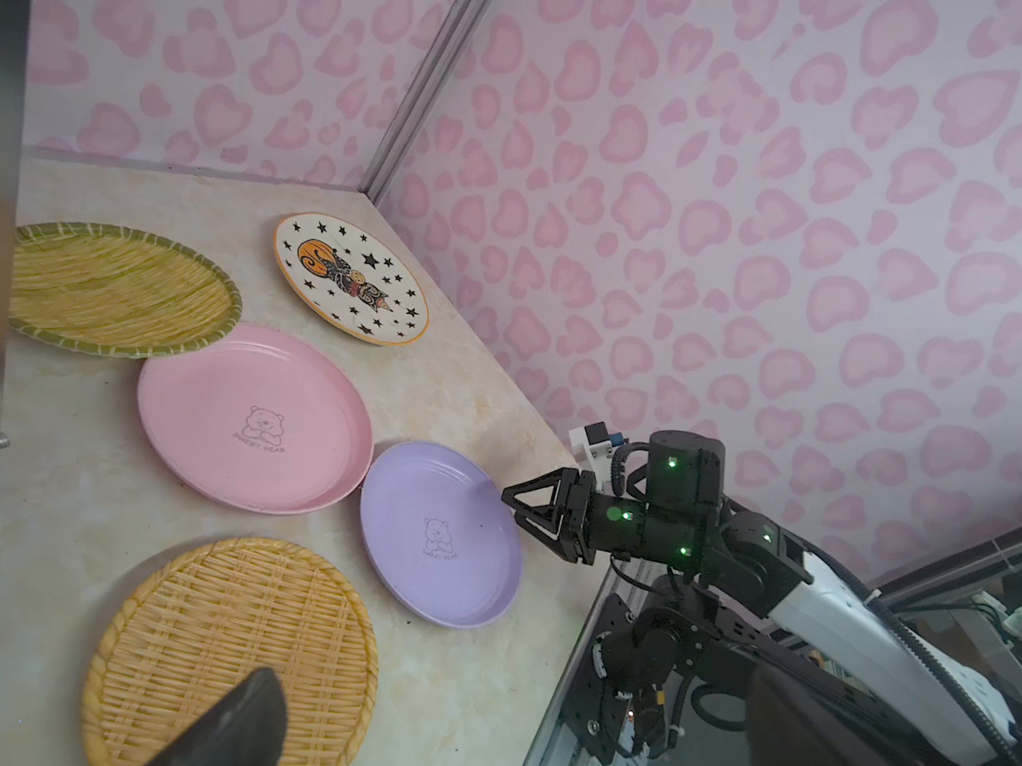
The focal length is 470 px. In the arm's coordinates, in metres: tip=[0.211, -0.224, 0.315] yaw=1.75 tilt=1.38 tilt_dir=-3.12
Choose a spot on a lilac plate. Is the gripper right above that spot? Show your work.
Lilac plate: pixel (440, 532)
Where the gripper would land: below the picture
Offset right in the picture ≈ 0.141 m
Offset up in the picture ≈ 0.278 m
Picture right, in the arm's axes = (cos(yaw), sin(yaw)) = (cos(1.75), sin(1.75)) = (-0.178, 0.984)
Picture up, in the arm's axes = (-sin(yaw), cos(yaw)) = (-0.984, -0.178)
Move = offset right × picture right + offset up × picture up = 0.141 × (-0.178, 0.984) + 0.278 × (-0.984, -0.178) = (-0.299, 0.089) m
New position = tip + move = (0.211, -0.224) + (-0.299, 0.089) = (-0.088, -0.135) m
Distance to move = √((-0.299)² + 0.089²) = 0.312 m
Lined up (within 0.02 m)? 0.312 ≥ 0.02, so no
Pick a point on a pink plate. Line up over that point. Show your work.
Pink plate: pixel (256, 422)
Where the gripper would land: below the picture
Offset right in the picture ≈ -0.067 m
Offset up in the picture ≈ 0.297 m
Picture right, in the arm's axes = (cos(yaw), sin(yaw)) = (cos(1.75), sin(1.75)) = (-0.178, 0.984)
Picture up, in the arm's axes = (-sin(yaw), cos(yaw)) = (-0.984, -0.178)
Move = offset right × picture right + offset up × picture up = -0.067 × (-0.178, 0.984) + 0.297 × (-0.984, -0.178) = (-0.280, -0.119) m
New position = tip + move = (0.211, -0.224) + (-0.280, -0.119) = (-0.069, -0.343) m
Distance to move = √((-0.280)² + (-0.119)²) = 0.304 m
Lined up before moving (within 0.02 m)? 0.304 ≥ 0.02, so no
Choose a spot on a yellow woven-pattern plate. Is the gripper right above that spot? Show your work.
Yellow woven-pattern plate: pixel (247, 605)
Where the gripper would land: below the picture
Offset right in the picture ≈ -0.013 m
Offset up in the picture ≈ 0.141 m
Picture right, in the arm's axes = (cos(yaw), sin(yaw)) = (cos(1.75), sin(1.75)) = (-0.178, 0.984)
Picture up, in the arm's axes = (-sin(yaw), cos(yaw)) = (-0.984, -0.178)
Move = offset right × picture right + offset up × picture up = -0.013 × (-0.178, 0.984) + 0.141 × (-0.984, -0.178) = (-0.136, -0.038) m
New position = tip + move = (0.211, -0.224) + (-0.136, -0.038) = (0.075, -0.262) m
Distance to move = √((-0.136)² + (-0.038)²) = 0.141 m
Lined up (within 0.02 m)? 0.141 ≥ 0.02, so no
